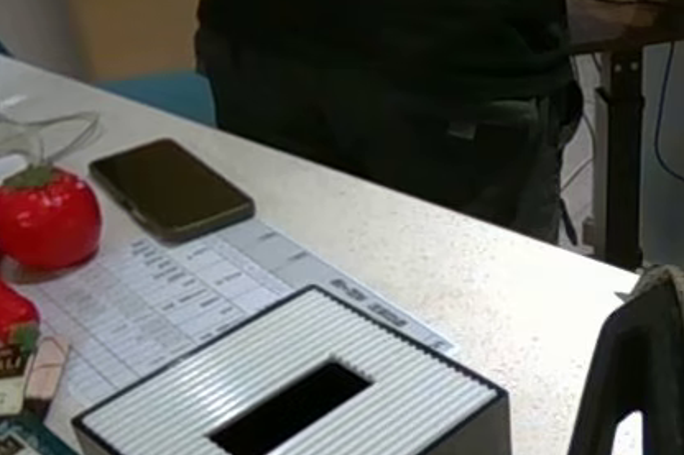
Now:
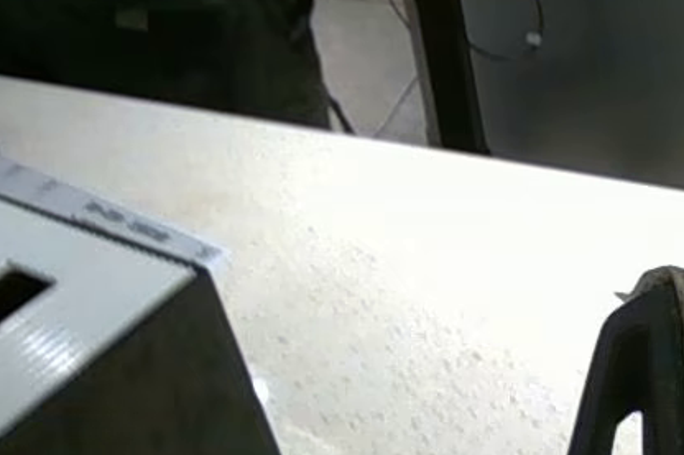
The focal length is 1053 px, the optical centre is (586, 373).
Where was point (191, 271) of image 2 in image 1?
[494, 392]
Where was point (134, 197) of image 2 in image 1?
[375, 280]
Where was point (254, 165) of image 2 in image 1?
[484, 266]
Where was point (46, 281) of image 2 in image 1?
[367, 380]
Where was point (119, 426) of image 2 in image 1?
out of view
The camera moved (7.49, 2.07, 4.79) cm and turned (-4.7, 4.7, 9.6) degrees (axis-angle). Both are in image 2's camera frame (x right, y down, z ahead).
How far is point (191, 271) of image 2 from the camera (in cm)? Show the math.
In image 1: (494, 392)
Lens distortion: small
Without the rotation = (494, 392) rotated by (4.7, -4.7, -9.6) degrees = (404, 328)
Shift in x = 404 − 191 = 213 px
Pixels from centre = 404 − 586 = -182 px
Depth = (focal length × move right − pixels from centre × move ahead) ÷ shift = (1053 × 7.49 − (-182) × 4.79) ÷ 213 = (7886.97 − (-871.78)) ÷ 213 = 8758.75 ÷ 213 = 41.1 cm
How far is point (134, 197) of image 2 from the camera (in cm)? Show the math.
In image 1: (375, 280)
Lens distortion: small
Without the rotation = (375, 280) rotated by (4.7, -4.7, -9.6) degrees = (261, 235)
Shift in x = 261 − 134 = 127 px
Pixels from centre = 261 − 586 = -325 px
Depth = (focal length × move right − pixels from centre × move ahead) ÷ shift = (1053 × 7.49 − (-325) × 4.79) ÷ 127 = (7886.97 − (-1556.75)) ÷ 127 = 9443.72 ÷ 127 = 74.4 cm
